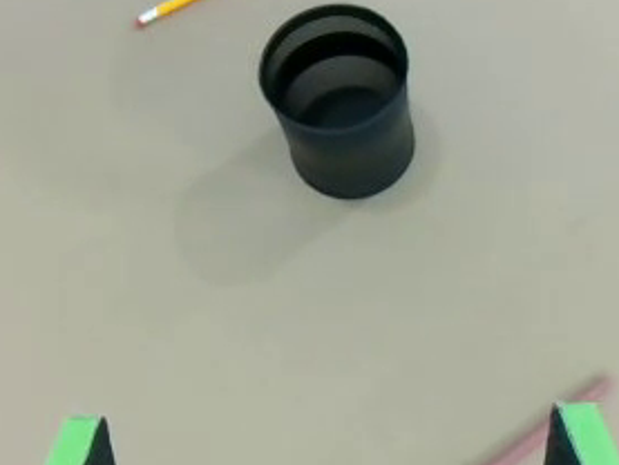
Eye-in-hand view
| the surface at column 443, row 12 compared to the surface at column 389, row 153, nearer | The surface at column 389, row 153 |
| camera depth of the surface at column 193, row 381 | 49.4 cm |
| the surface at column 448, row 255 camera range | 49.6 cm |
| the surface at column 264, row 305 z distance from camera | 50.3 cm |
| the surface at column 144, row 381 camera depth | 49.9 cm |
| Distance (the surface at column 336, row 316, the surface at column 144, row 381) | 12.8 cm |
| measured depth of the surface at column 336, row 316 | 49.4 cm |
